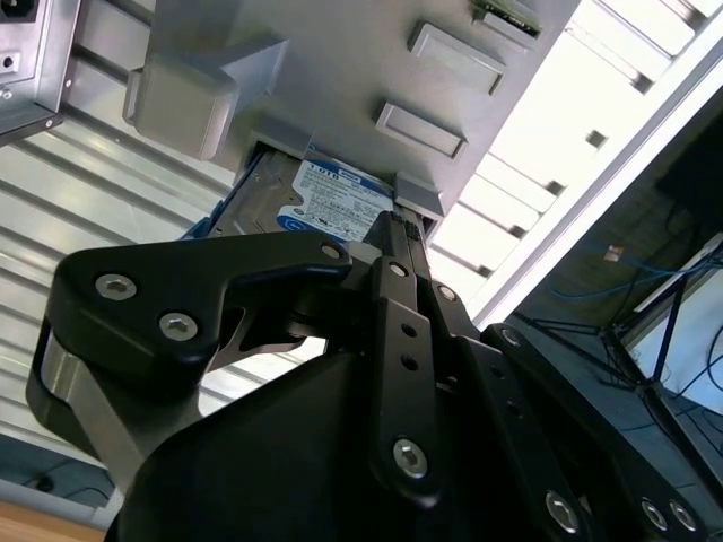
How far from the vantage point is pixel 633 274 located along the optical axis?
1291mm

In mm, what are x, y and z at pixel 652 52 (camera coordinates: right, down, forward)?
(175, -129, 264)

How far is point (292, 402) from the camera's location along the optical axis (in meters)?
0.074

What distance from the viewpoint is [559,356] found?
4.641 ft

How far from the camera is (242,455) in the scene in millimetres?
62

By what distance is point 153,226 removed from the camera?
335mm

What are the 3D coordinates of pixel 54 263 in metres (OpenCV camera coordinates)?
(-0.246, -0.004, 0.355)

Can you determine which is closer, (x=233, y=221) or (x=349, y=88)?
(x=233, y=221)

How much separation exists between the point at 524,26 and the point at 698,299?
4.106 ft

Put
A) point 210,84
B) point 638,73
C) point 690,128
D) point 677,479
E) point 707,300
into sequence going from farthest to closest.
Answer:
point 677,479, point 707,300, point 690,128, point 638,73, point 210,84

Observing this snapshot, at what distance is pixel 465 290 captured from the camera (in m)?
0.357

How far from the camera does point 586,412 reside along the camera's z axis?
0.319 feet

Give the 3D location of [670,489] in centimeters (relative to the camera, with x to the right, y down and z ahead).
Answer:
(5.8, 4.2, 8.3)

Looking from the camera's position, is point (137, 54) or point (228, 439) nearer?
point (228, 439)

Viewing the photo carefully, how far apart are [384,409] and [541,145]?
274 mm

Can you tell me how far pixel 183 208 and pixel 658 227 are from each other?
4.248 feet

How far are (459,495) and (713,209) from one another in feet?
4.744

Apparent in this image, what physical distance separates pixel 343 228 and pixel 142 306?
14.8 centimetres

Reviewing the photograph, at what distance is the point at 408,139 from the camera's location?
0.919ft

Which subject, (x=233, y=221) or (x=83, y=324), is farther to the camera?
(x=233, y=221)

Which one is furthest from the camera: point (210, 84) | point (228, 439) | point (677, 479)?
point (677, 479)

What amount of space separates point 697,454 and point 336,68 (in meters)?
1.102

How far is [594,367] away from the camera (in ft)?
4.688
